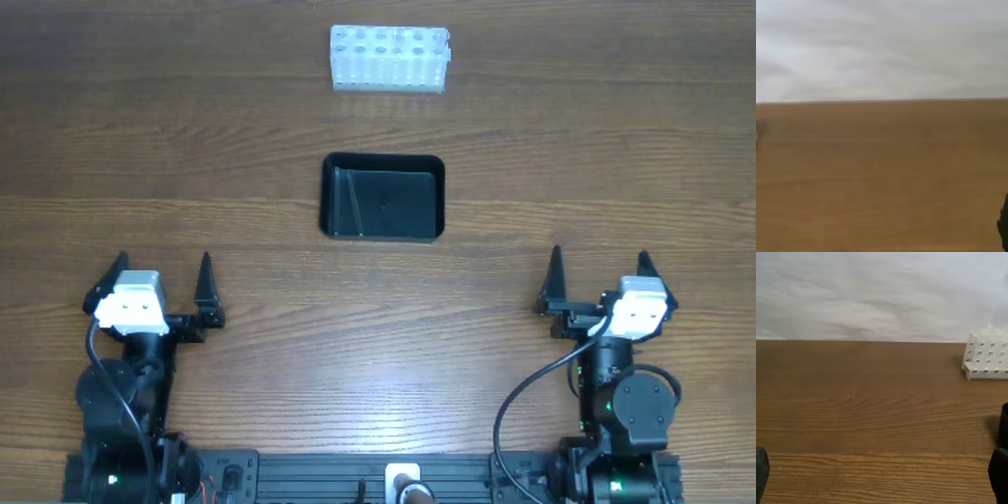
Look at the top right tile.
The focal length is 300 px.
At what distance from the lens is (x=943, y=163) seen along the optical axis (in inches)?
18.34

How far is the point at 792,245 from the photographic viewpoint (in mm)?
316

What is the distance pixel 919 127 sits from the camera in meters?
0.558

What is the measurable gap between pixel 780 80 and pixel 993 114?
0.437 metres

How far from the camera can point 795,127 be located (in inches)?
21.25

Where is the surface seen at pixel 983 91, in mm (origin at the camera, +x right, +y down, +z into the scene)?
(222, -76, 677)

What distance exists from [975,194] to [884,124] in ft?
0.715

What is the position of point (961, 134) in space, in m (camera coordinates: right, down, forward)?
(0.137, 0.015, 0.540)

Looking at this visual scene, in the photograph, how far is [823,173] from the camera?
42.9cm

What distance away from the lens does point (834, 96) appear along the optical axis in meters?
0.640

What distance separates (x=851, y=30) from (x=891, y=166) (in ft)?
0.949

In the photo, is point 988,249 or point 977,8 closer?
point 988,249

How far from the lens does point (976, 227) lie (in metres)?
0.355

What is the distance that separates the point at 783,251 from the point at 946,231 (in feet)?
0.595

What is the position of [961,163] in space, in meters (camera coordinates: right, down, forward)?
(0.119, 0.057, 0.466)

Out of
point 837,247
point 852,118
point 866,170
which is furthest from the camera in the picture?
point 852,118

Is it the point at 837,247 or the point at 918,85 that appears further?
the point at 918,85

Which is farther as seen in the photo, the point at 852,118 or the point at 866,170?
the point at 852,118

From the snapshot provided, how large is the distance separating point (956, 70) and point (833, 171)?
1.182ft

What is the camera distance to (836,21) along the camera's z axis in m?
0.568

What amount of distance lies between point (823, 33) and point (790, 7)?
3.07 inches

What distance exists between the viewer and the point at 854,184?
1.346 feet

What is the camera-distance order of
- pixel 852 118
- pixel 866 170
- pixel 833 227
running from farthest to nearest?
pixel 852 118
pixel 866 170
pixel 833 227
